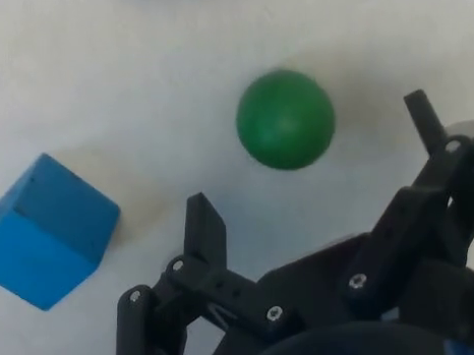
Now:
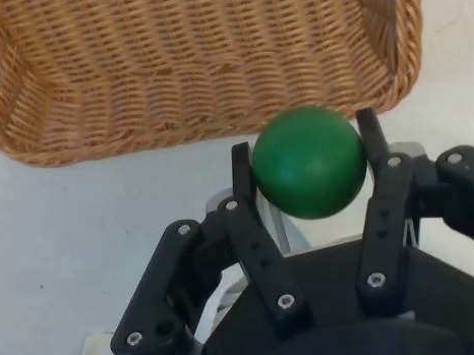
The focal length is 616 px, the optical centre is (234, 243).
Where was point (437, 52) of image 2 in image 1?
out of view
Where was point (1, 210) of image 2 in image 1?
out of view
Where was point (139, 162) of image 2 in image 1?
out of view
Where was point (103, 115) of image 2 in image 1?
out of view
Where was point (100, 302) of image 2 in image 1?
out of view
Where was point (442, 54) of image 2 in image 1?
out of view
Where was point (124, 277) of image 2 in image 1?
out of view
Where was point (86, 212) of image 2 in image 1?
out of view
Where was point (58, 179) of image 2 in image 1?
out of view
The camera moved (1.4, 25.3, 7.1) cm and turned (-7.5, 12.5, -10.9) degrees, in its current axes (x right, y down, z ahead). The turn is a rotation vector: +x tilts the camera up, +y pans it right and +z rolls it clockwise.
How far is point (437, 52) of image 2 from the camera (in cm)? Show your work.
In image 1: out of view, so can't triangulate
Depth by eye ≈ 43.9 cm
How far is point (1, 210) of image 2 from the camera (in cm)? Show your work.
In image 1: out of view, so can't triangulate
Depth by eye ≈ 56.9 cm
